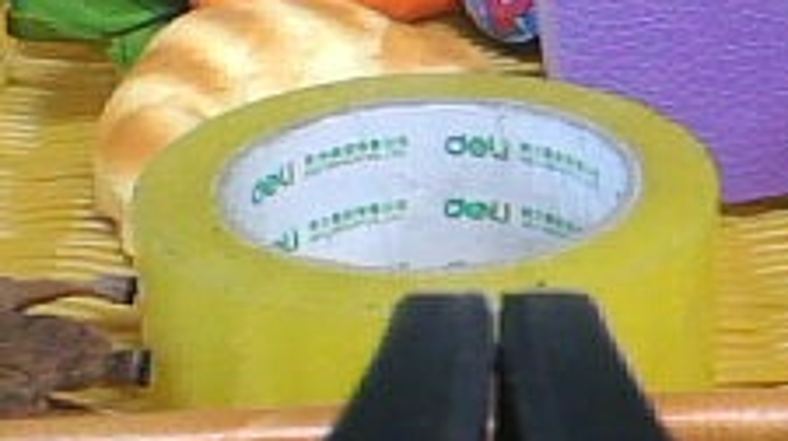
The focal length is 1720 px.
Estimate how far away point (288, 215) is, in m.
0.349
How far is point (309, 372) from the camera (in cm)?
27.6
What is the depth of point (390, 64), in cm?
44.1
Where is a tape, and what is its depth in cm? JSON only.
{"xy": [429, 232], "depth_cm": 36.8}
